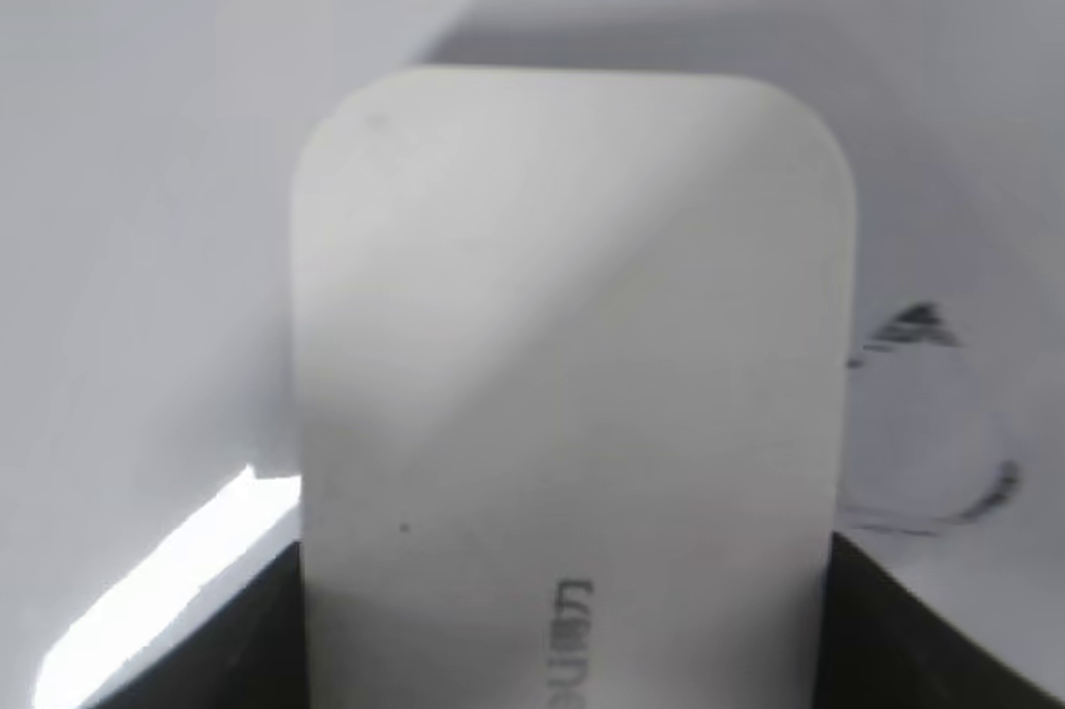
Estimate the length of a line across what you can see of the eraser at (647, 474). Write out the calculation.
Real size ≈ 5.9 cm
Edge pixels: (303, 474), (836, 474)
Size in the image = 836 - 303 = 533 px
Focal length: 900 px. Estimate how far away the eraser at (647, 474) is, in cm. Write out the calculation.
Depth = focal length · real size / size in the image = 900 · 5.9 / 533 = 10.0 cm
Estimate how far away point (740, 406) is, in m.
0.098
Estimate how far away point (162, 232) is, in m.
0.139
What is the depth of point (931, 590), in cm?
15.2
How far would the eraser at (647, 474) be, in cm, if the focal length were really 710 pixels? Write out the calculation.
Depth = focal length · real size / size in the image = 710 · 5.9 / 533 = 7.9 cm
